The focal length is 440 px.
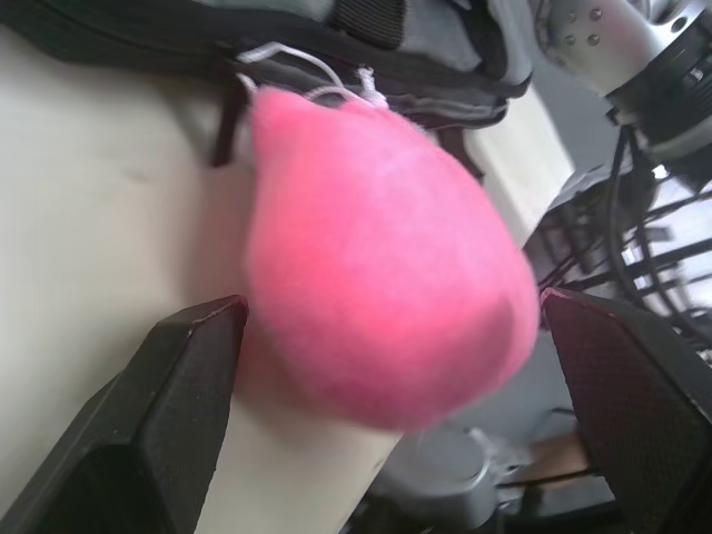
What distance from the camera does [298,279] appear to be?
0.080 m

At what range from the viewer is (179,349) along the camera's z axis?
6.7 cm

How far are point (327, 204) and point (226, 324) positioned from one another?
2.9cm

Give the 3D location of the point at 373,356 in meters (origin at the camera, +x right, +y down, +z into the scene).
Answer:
(0.003, 0.017, 0.080)

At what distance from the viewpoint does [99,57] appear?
0.323 ft

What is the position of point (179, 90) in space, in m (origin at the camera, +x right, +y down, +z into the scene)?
(-0.049, -0.048, 0.121)

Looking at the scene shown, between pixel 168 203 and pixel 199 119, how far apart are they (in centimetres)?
3.0

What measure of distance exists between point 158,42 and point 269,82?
3.4cm

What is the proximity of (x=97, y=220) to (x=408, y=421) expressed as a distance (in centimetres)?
7.6

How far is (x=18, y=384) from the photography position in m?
0.071

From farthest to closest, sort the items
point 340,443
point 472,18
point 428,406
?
point 472,18 > point 340,443 > point 428,406

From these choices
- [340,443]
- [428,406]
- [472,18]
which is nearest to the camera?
[428,406]

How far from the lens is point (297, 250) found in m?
0.081

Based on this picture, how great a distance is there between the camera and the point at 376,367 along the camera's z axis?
8.0cm

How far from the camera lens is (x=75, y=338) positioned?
0.260 ft

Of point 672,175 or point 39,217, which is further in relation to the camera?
point 672,175

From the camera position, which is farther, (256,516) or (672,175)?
(672,175)

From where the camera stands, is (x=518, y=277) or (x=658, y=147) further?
(x=658, y=147)

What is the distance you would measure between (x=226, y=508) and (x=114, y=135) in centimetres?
8.6

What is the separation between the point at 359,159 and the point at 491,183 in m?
0.254

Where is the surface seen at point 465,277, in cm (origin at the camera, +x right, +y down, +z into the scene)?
(2.2, 0.3, 8.9)

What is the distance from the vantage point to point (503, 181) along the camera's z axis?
34.4 centimetres

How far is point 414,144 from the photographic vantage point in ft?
0.347
